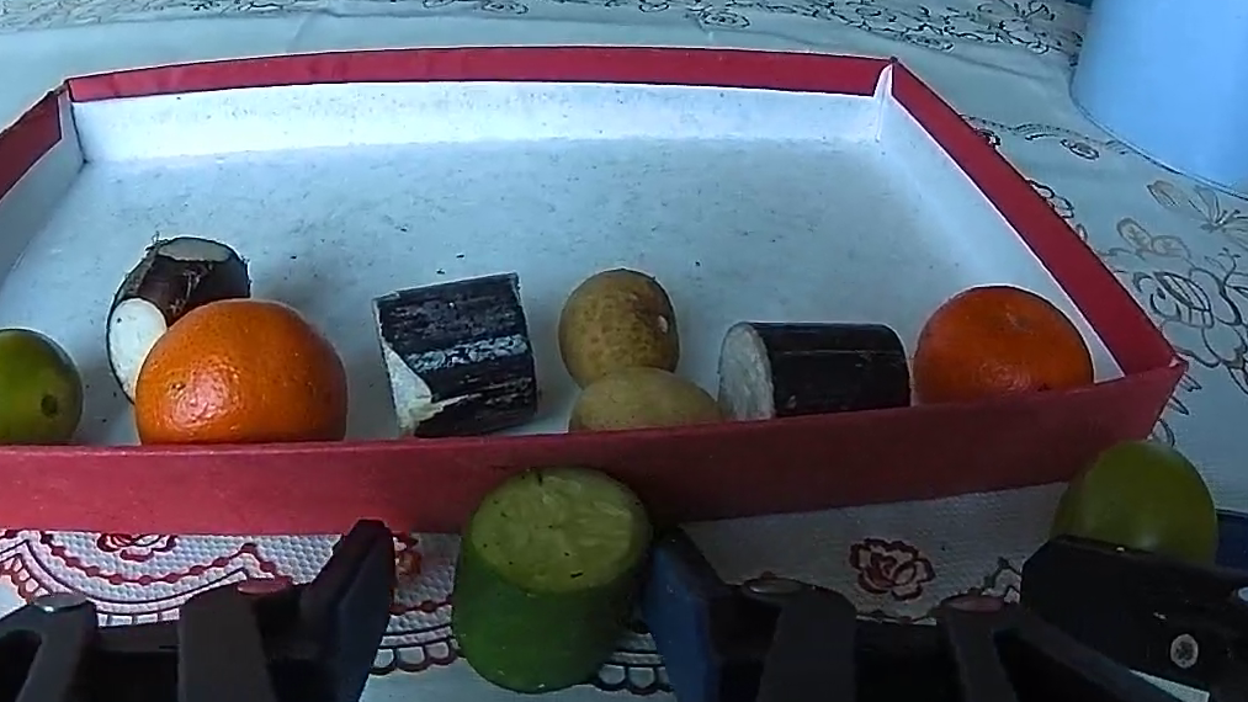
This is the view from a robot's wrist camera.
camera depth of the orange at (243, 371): 16.8 centimetres
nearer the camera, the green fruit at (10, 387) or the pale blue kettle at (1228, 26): the green fruit
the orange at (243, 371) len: 4.1 centimetres
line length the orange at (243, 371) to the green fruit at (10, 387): 6.1 centimetres
